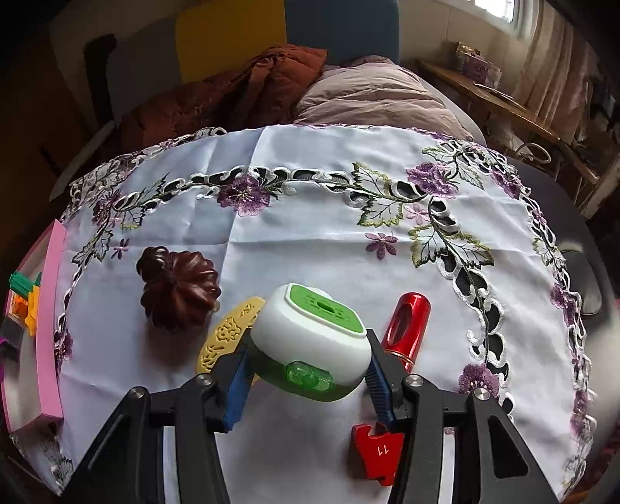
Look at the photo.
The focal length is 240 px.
Along the optical axis, the red tube located at 407,326 is offset behind the white-and-green case located at 310,345 by 53mm.
Along the optical axis, the embroidered cloth located at 310,233 is offset behind the brown ridged mould located at 178,291 by 61mm.
Along the optical axis, the spot at pixel 170,124 is offset behind the spot at pixel 357,441 by 320mm.
